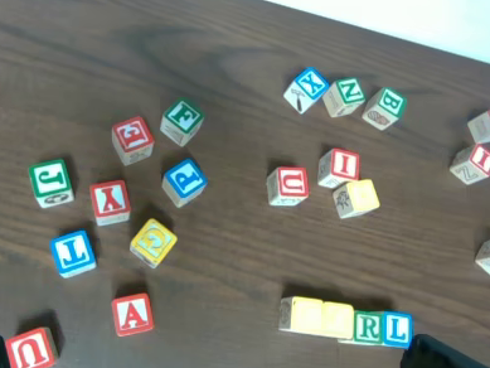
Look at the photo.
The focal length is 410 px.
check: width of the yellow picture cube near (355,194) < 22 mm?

No.

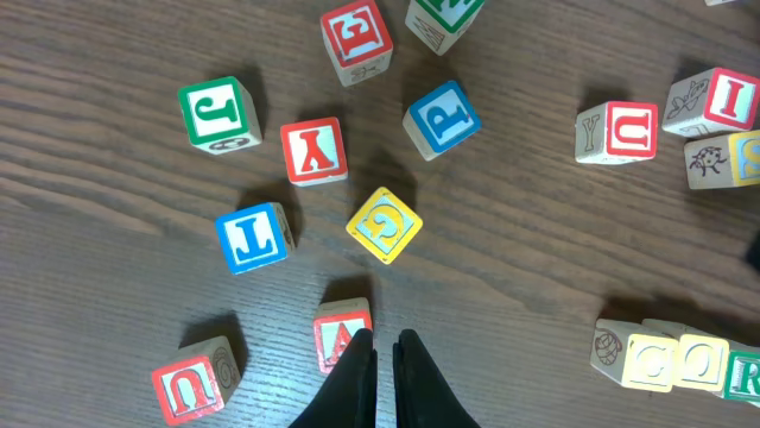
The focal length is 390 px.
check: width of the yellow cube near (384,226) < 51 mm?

Yes.

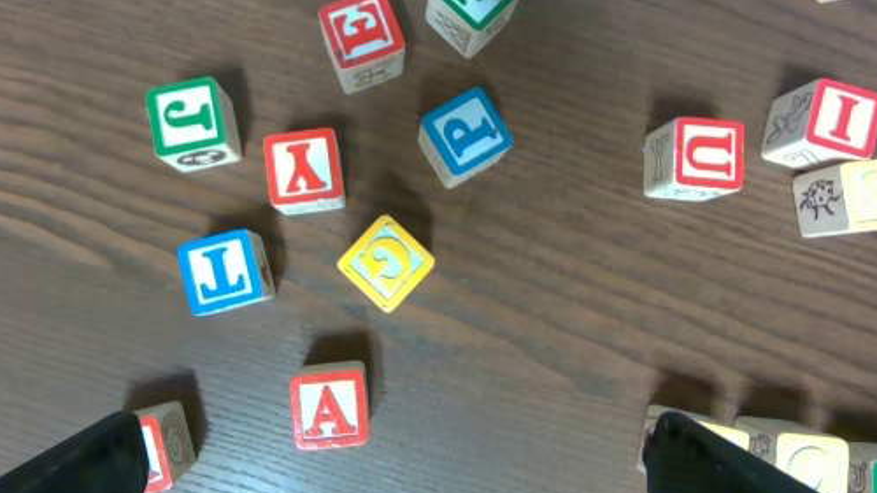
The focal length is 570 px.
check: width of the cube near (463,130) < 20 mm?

No.

